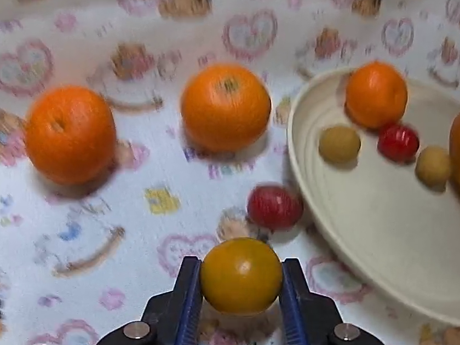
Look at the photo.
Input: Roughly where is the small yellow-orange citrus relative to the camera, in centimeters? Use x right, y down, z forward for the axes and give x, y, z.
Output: (0.1, 3.0, 10.3)
